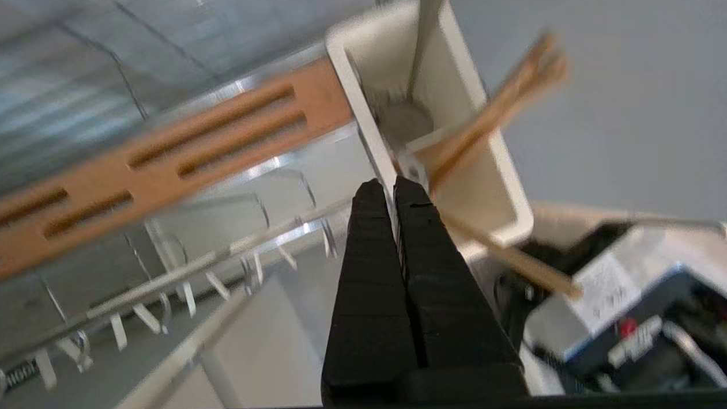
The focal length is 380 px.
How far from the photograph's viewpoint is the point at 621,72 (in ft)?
2.449

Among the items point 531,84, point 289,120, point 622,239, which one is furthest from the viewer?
point 622,239

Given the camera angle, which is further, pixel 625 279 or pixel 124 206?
pixel 625 279

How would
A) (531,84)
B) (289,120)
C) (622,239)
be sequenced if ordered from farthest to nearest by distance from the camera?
(622,239) > (289,120) > (531,84)

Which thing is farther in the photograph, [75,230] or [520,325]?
[520,325]

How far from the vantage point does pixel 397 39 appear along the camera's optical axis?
0.903ft

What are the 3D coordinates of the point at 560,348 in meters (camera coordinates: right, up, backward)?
(0.313, -0.230, -0.596)

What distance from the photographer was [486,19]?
28.60 inches

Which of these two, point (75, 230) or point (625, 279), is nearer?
point (75, 230)

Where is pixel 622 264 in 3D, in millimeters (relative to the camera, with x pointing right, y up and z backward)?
(399, -93, -579)

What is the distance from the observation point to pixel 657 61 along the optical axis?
74.8cm

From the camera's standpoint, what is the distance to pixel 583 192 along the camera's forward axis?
770 millimetres

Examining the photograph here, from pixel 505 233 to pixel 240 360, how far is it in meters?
0.356

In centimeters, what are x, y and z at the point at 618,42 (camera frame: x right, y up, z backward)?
(49.8, 31.7, -73.9)

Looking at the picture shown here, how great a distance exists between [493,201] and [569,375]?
495mm

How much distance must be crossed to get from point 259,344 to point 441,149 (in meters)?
0.384

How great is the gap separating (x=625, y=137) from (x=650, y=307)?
0.352m

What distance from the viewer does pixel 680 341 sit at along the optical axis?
2.102 ft

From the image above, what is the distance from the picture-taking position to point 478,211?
0.297 metres

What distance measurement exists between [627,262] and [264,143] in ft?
1.922

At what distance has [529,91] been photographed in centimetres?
19.4

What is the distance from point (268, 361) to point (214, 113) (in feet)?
1.230

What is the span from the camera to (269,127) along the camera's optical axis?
26.1 cm
